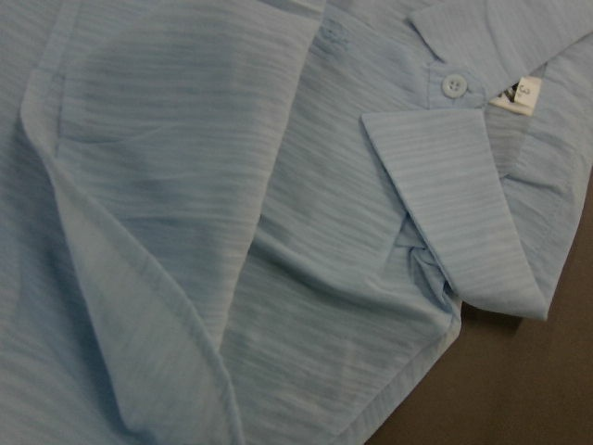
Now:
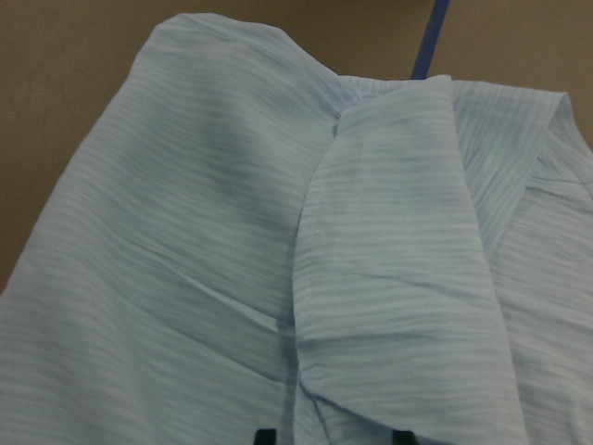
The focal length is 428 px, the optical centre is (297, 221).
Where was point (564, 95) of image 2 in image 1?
out of view
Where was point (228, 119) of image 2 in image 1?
out of view
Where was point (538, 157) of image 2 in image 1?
out of view
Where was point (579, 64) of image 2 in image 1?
out of view
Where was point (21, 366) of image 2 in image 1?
out of view
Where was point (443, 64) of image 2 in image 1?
out of view
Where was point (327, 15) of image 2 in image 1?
out of view
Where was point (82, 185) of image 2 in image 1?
out of view
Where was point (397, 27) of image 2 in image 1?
out of view
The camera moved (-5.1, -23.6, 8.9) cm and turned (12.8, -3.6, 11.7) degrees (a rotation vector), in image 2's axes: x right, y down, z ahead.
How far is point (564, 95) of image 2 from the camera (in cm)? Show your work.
In image 1: out of view, so can't triangulate
Depth by eye ≈ 25.3 cm
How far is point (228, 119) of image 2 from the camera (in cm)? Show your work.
In image 1: out of view, so can't triangulate
Depth by eye ≈ 24.3 cm
